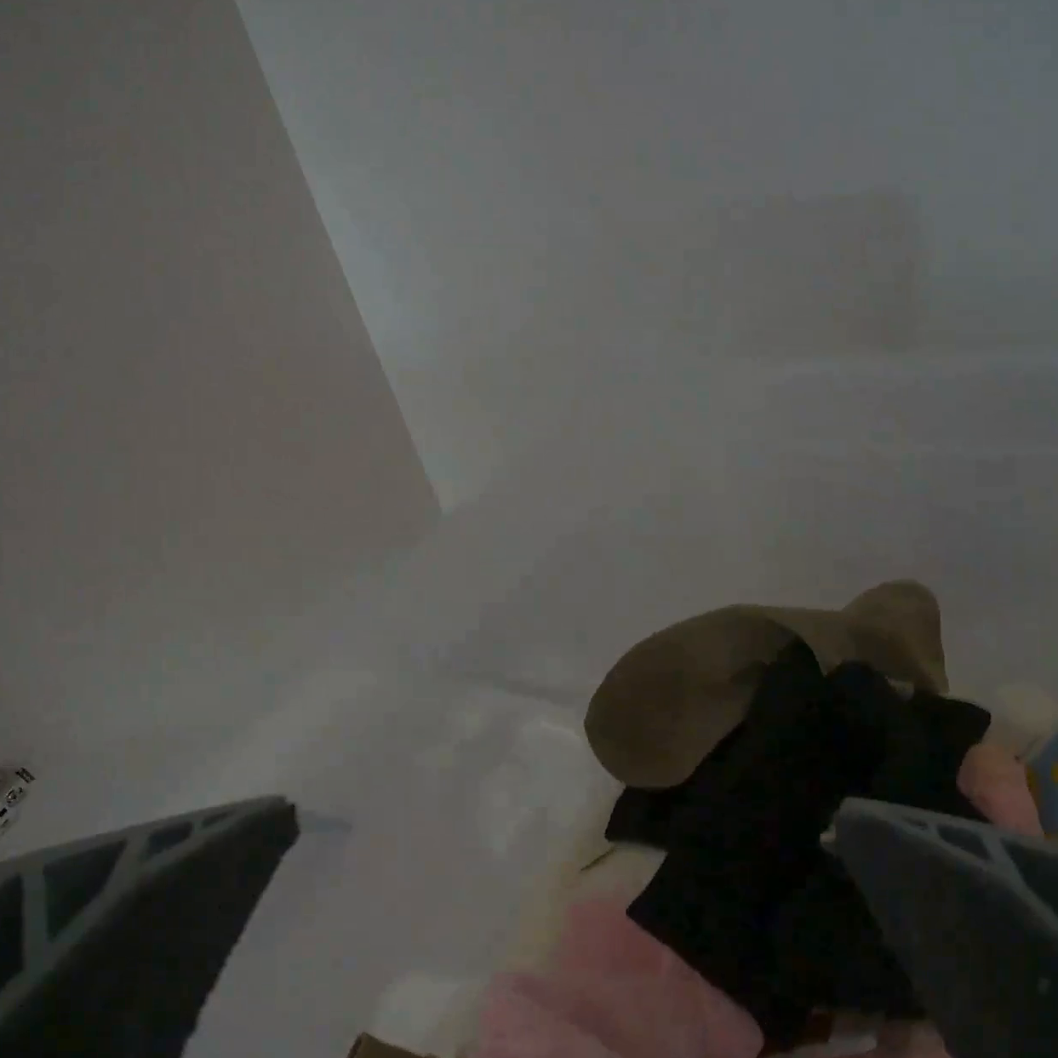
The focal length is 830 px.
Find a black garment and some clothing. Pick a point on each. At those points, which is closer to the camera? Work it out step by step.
Black garment: pixel (751, 902), depth ≈ 28.2 cm
Clothing: pixel (675, 691), depth ≈ 40.4 cm
Comparison: 28.2 < 40.4
Closer: black garment
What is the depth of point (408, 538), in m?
0.821
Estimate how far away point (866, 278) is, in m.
0.496
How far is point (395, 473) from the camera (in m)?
0.797
